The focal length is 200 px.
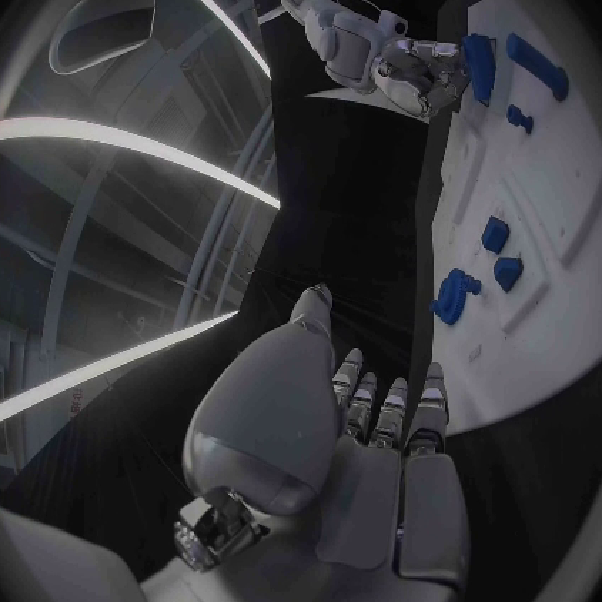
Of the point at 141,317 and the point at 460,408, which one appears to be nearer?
the point at 460,408

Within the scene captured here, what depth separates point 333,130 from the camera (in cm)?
105.3

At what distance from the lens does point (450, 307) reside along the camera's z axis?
0.499ft

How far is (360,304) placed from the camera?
115.3 centimetres

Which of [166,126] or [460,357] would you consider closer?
[460,357]

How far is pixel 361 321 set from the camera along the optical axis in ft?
3.580

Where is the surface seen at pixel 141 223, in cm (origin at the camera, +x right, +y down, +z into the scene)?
(-160.0, -65.6, 151.0)

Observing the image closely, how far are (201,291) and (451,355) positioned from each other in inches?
88.08

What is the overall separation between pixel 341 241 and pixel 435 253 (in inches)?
49.02

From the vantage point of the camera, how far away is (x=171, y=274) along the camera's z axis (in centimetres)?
196.7

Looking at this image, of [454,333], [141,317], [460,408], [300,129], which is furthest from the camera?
[141,317]

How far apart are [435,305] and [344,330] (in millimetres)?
938

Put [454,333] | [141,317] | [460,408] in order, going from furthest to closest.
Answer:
[141,317]
[454,333]
[460,408]

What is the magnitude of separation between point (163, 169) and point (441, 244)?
8.151 feet

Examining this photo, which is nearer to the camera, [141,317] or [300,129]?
[300,129]

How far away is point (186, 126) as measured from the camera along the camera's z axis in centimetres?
163.9

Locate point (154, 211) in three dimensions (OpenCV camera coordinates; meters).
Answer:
(-1.586, -0.804, 1.677)

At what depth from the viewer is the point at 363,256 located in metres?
1.316

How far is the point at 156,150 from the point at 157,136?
76.8 cm

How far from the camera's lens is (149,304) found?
1.806 metres

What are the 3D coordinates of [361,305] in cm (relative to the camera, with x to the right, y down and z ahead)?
(36.8, 2.2, 114.3)

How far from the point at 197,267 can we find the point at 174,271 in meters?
0.342

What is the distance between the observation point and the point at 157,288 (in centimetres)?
185.2
